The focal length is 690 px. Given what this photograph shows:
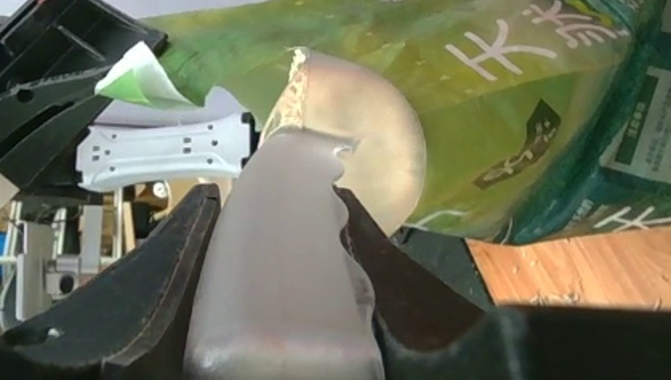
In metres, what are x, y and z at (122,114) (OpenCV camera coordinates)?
(-0.226, -0.079, 0.708)

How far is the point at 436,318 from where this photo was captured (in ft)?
0.252

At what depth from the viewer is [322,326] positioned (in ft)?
0.279

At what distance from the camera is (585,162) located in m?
0.292

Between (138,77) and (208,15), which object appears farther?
(208,15)

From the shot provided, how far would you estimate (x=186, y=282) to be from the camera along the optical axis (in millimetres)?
94

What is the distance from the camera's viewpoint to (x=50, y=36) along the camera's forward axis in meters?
0.348

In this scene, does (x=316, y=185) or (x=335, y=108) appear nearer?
(x=316, y=185)

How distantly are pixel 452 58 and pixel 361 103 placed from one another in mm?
90

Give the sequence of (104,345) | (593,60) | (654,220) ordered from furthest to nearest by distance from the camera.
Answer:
1. (654,220)
2. (593,60)
3. (104,345)

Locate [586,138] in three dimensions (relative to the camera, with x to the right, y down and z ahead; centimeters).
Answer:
(9.9, -2.1, 28.2)

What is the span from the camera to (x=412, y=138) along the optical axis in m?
0.176

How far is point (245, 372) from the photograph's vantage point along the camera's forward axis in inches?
3.12

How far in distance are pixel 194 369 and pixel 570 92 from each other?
21.7cm

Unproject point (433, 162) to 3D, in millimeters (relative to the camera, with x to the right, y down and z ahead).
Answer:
(34, -10, 247)

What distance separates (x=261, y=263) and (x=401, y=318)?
24 millimetres

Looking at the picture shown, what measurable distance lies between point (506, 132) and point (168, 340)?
196mm

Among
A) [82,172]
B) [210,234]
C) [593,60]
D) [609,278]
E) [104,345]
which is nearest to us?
[104,345]

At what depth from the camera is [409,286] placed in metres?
0.092

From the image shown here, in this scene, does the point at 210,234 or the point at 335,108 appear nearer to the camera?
the point at 210,234

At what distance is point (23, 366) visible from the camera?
0.160ft

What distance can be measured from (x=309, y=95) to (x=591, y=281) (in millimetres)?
336
